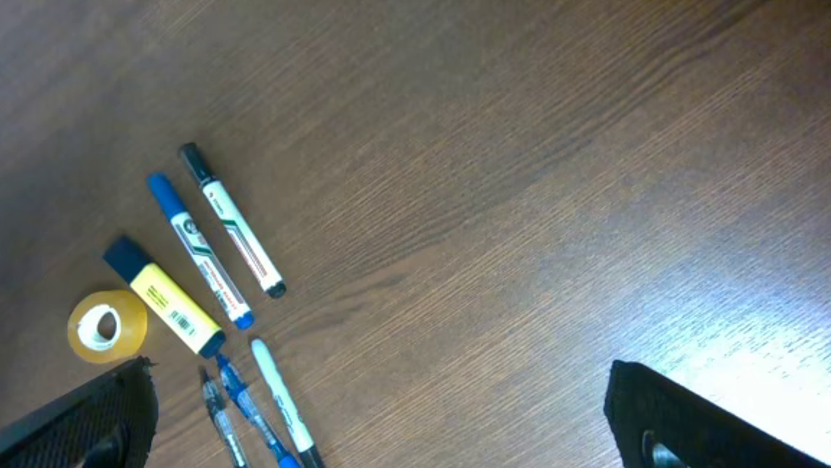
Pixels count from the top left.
Question: If this photo were rotated 90 degrees clockwise, would the yellow tape roll end up nearer the bottom or top?
Answer: top

Question: From the camera's perspective, if the gripper moves sideways to knock the yellow tape roll aside, is the gripper side farthest from the yellow tape roll its right or left?
Answer: right

